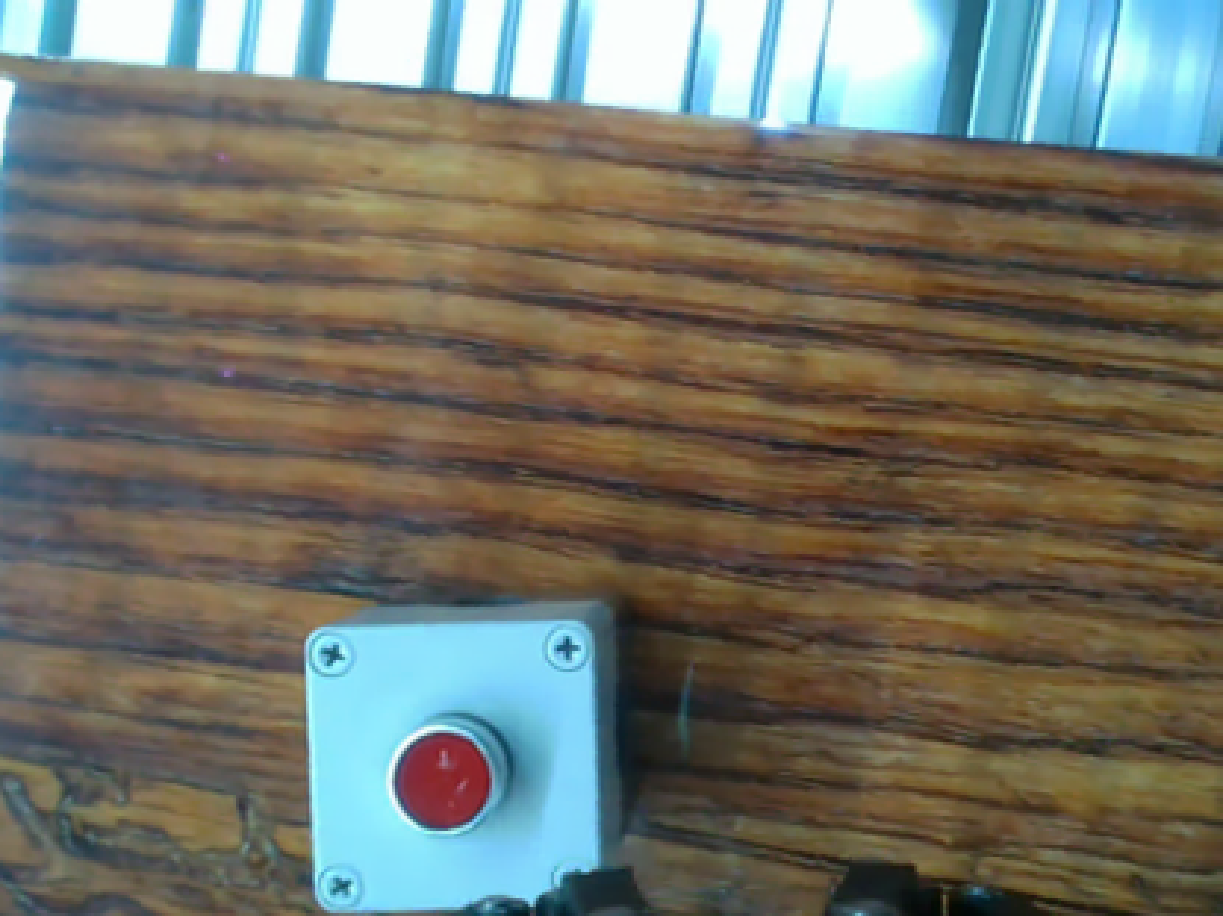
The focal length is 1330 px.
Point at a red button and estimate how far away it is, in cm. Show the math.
Location: (443, 767)
Endpoints: (393, 781), (493, 781)
Size in the image = 493 − 393 = 100 px
Physical size ≈ 2.4 cm
Distance = focal length × physical size ÷ size in the image = 1330 × 2.4 ÷ 100 = 31.9 cm
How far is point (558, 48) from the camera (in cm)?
40.2
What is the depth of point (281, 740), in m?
0.412
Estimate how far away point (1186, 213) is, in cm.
39.8
